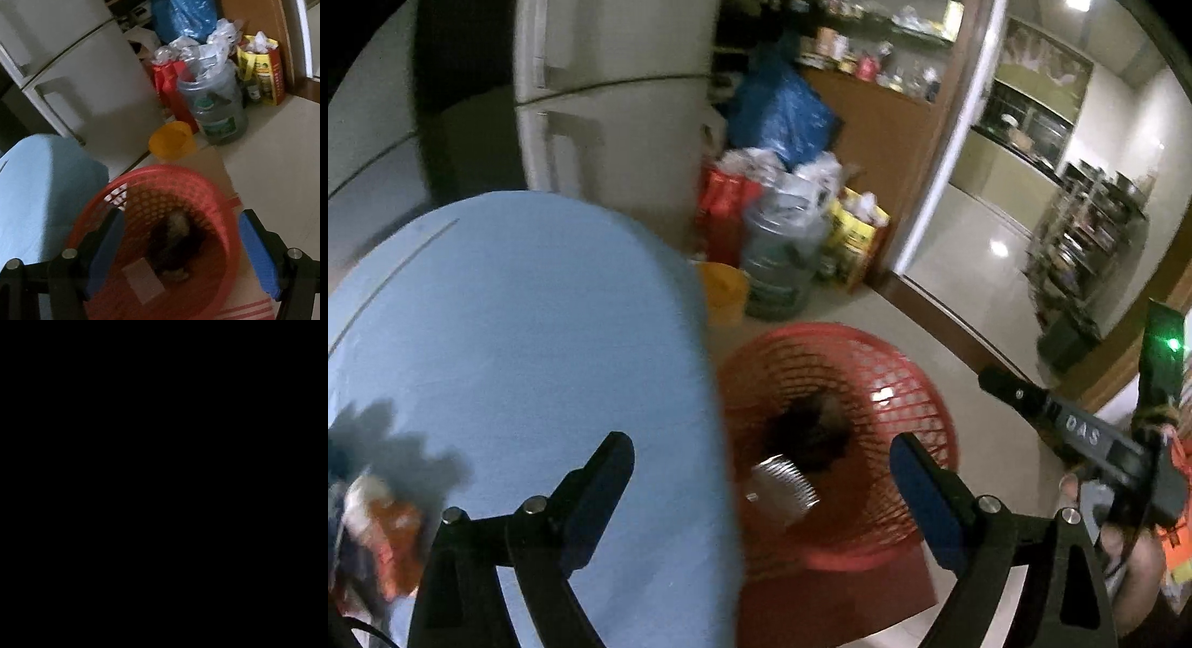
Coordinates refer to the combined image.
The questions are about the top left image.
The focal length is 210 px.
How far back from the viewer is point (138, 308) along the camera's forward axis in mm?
245

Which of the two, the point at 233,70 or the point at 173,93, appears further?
the point at 173,93

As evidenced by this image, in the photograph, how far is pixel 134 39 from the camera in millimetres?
1015

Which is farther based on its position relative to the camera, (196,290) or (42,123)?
(42,123)

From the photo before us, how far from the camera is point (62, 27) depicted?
66.1 cm

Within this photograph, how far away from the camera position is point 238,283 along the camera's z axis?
253 millimetres

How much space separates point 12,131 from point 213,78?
1.14 m

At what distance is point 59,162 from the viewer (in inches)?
14.21

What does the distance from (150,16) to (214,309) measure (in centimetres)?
140.1

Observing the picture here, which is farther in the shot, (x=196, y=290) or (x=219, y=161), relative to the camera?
(x=219, y=161)

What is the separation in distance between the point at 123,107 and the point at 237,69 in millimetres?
561

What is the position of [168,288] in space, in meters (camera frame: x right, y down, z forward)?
(0.009, 0.197, 0.278)

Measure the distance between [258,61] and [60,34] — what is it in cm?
87.0

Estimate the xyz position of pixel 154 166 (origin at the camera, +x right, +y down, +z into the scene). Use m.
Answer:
(-0.008, 0.009, 0.298)

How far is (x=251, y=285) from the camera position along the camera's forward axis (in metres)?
0.24

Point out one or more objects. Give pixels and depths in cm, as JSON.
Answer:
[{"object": "yellow bucket", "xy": [171, 140], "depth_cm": 90.2}, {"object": "white fridge", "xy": [67, 45], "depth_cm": 71.2}]

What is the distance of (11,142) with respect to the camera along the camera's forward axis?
2.880 ft

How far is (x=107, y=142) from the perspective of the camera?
3.345 feet
